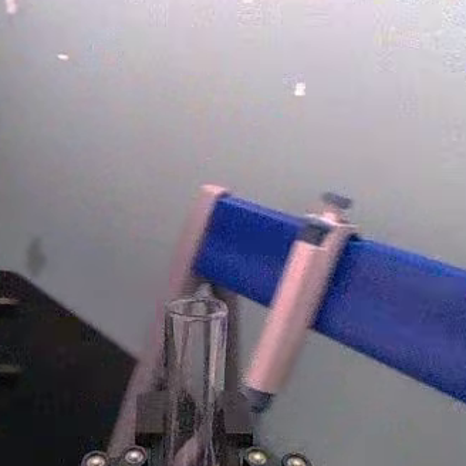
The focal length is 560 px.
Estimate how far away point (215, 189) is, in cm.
46.3
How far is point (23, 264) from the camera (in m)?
0.977
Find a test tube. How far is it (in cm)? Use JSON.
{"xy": [195, 320], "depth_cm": 14.2}
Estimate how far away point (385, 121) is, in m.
0.457
